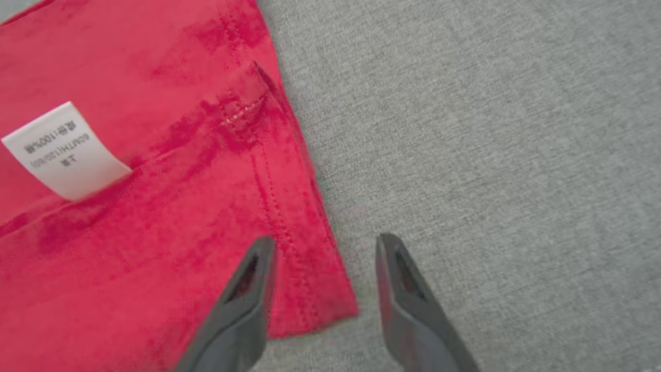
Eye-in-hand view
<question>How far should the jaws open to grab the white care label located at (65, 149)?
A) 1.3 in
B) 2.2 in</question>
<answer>A)</answer>
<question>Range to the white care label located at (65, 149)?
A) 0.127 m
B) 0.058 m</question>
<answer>A)</answer>
